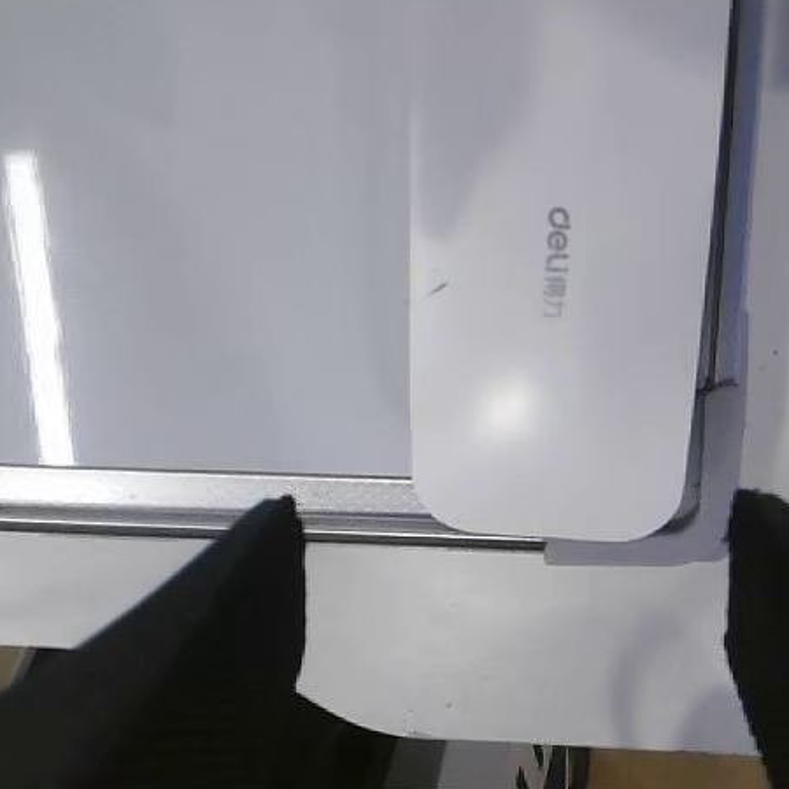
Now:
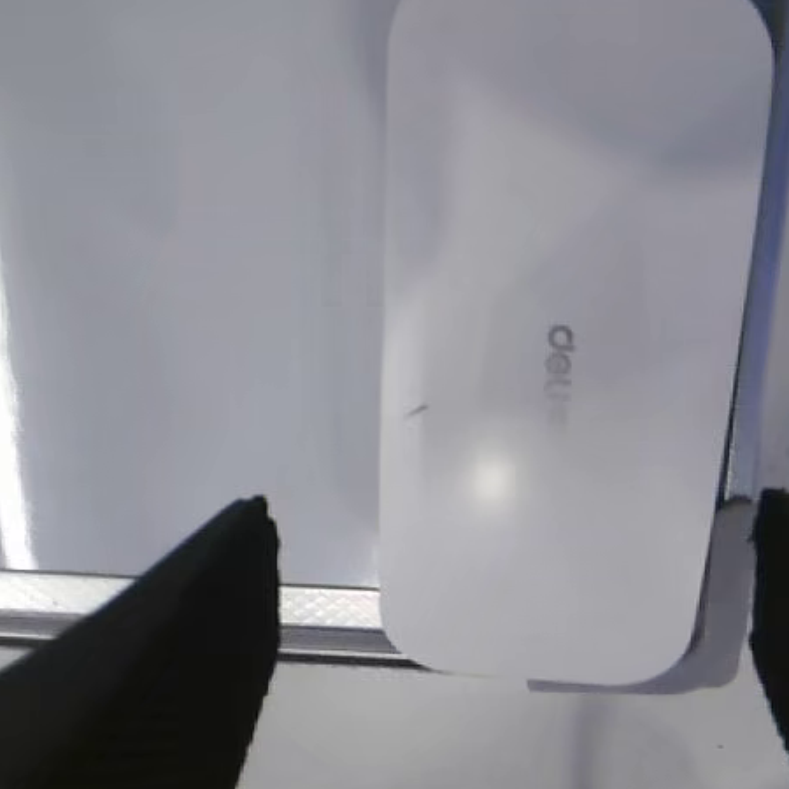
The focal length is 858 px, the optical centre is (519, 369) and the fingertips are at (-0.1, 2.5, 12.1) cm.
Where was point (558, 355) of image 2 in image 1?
[557, 232]
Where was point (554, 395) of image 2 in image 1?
[554, 270]
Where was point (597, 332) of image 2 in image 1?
[588, 218]
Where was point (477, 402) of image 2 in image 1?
[489, 284]
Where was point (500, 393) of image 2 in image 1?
[507, 274]
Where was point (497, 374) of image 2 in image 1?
[505, 254]
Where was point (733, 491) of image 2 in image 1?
[721, 376]
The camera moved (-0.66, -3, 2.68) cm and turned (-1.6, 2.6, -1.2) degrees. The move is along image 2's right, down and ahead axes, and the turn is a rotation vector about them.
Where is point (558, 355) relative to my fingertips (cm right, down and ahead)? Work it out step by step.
Same point in image 1: (557, 232)
Lens distortion: small
Corrected for the turn = (557, 232) rotated by (1.6, -2.6, 1.2) degrees = (521, 208)
Parallax in y = 208 - 355 = -147 px
Pixels from centre = 208 - 369 = -161 px
Depth = (focal length × move down - pixels from centre × move ahead) / parallax = (858 × (-3) - (-161) × 2.68) / (-147) = (-2574 - (-431.48)) / (-147) = -2142.52 / (-147) = 14.6 cm
Right of the camera = (x - centre x) × depth / focal length = (558 - 519) × 14.6 / 858 = 0.7 cm
Down from the camera = (y - centre y) × depth / focal length = (355 - 369) × 14.6 / 858 = -0.2 cm
From the fingertips = (right, down, depth) - fingertips = (0.7, -0.2, 14.6) - (-0.1, 2.5, 12.1) = (0.8, -2.7, 2.5) cm
Between the fingers? no
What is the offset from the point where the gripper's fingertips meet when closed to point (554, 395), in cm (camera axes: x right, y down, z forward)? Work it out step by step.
Same point in image 1: (554, 270)
Lens distortion: small
Corrected for the turn = (554, 270) rotated by (1.6, -2.6, 1.2) degrees = (517, 246)
Parallax in y = 246 - 395 = -149 px
Pixels from centre = 246 - 369 = -123 px
Depth = (focal length × move down - pixels from centre × move ahead) / parallax = (858 × (-3) - (-123) × 2.68) / (-149) = (-2574 - (-329.64)) / (-149) = -2244.36 / (-149) = 15.1 cm
Right of the camera = (x - centre x) × depth / focal length = (554 - 519) × 15.1 / 858 = 0.6 cm
Down from the camera = (y - centre y) × depth / focal length = (395 - 369) × 15.1 / 858 = 0.5 cm
From the fingertips = (right, down, depth) - fingertips = (0.6, 0.5, 15.1) - (-0.1, 2.5, 12.1) = (0.7, -2.0, 3.0) cm
Between the fingers? no
